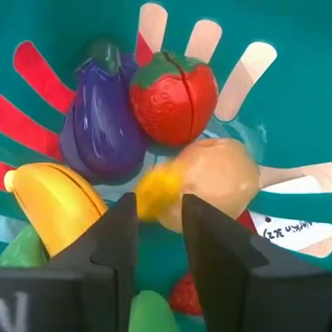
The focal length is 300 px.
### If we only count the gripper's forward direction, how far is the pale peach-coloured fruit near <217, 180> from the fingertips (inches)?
1.1 in from the fingertips.

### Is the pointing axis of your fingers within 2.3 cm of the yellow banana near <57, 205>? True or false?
false

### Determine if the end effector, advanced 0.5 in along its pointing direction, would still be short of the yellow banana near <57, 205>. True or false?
true

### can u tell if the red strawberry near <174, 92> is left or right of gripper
Right, no doubt.

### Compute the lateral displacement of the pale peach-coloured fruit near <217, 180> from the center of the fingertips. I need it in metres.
It comes to 0.029 m to the right.

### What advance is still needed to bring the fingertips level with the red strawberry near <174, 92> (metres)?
0.047 m ahead.

